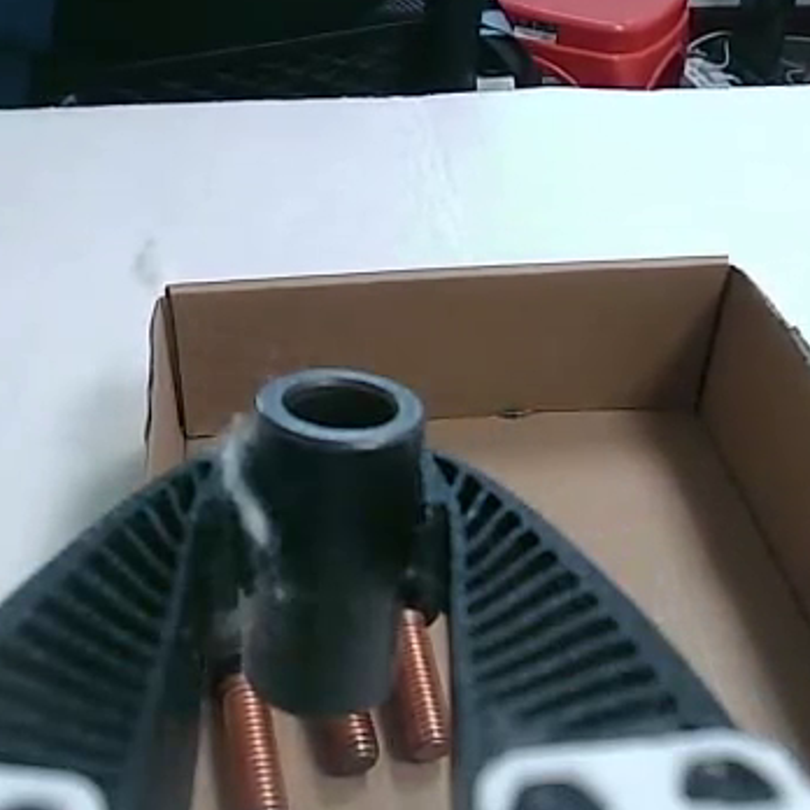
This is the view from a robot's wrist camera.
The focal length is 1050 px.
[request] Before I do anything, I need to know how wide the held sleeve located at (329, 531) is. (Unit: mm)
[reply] 20mm
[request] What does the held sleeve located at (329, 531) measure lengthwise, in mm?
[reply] 42mm
